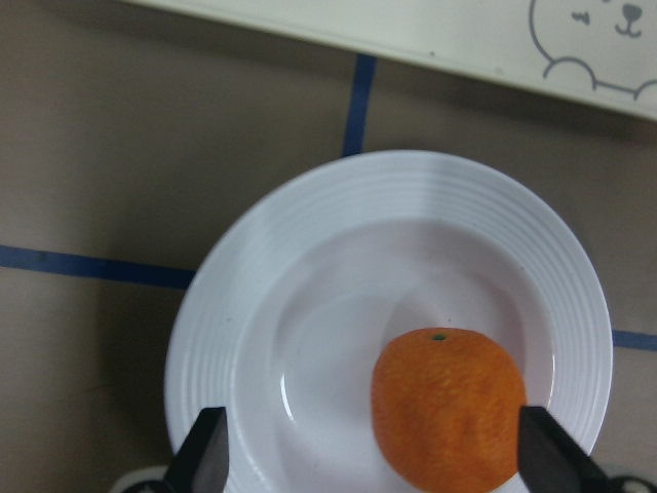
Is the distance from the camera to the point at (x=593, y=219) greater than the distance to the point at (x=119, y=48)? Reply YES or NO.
YES
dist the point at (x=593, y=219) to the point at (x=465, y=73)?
111 millimeters
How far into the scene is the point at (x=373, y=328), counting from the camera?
247 millimeters
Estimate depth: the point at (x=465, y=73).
238 millimeters
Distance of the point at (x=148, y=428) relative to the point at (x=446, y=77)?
234 millimeters
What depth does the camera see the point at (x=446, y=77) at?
241 millimeters
